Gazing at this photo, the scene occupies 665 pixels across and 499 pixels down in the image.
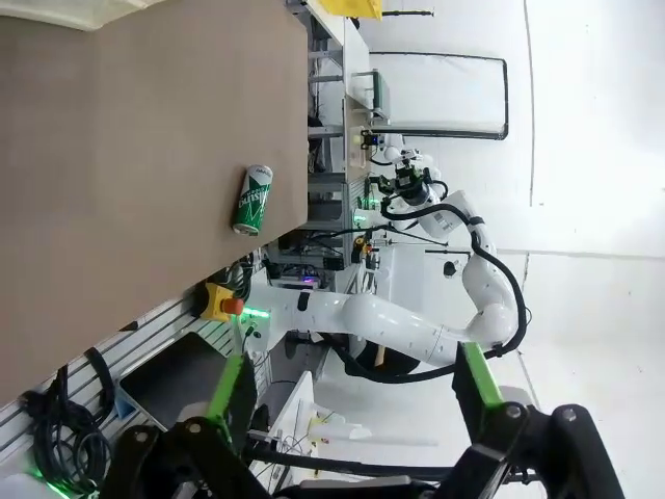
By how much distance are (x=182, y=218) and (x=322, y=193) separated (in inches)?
102.49

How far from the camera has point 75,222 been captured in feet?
1.067

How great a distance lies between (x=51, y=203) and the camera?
291 millimetres

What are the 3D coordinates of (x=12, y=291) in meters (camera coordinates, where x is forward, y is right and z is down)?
(0.250, -0.292, 0.032)

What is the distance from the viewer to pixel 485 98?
399.8 cm

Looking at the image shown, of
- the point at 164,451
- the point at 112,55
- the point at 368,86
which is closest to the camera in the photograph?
the point at 164,451

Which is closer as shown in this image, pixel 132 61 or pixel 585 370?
pixel 132 61

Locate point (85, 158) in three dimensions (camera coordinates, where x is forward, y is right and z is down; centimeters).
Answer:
(32.9, -26.5, -10.4)

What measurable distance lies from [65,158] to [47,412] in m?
0.335

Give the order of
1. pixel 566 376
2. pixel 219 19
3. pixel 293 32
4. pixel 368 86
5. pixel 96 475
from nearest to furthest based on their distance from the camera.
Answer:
1. pixel 96 475
2. pixel 219 19
3. pixel 293 32
4. pixel 368 86
5. pixel 566 376

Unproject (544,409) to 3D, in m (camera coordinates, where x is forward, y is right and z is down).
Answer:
(3.241, 2.172, 1.579)

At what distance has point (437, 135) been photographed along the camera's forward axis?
13.981 feet

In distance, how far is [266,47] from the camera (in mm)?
737

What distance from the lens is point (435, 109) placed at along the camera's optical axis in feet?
13.807

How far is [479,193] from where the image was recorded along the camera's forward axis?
4.323 m

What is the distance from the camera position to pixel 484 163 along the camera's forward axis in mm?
4209

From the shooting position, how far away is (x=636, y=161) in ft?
11.806

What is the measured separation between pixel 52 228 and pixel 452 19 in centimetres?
489.4

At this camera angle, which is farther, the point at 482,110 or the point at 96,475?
the point at 482,110

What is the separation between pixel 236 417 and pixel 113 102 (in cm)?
40.0

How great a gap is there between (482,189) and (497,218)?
40.6 centimetres

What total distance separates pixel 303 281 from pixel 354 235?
2.271 feet

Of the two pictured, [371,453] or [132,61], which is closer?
[132,61]
